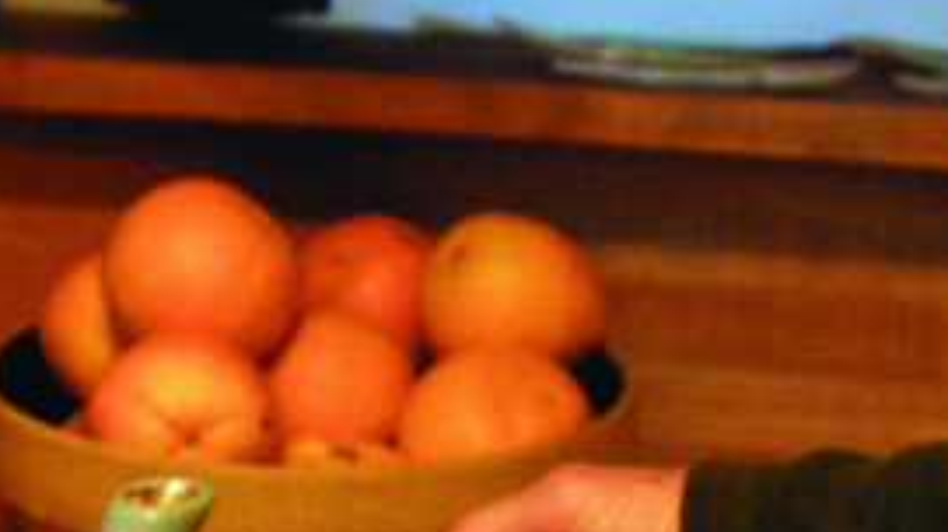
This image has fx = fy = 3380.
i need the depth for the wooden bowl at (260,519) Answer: 1.211 metres
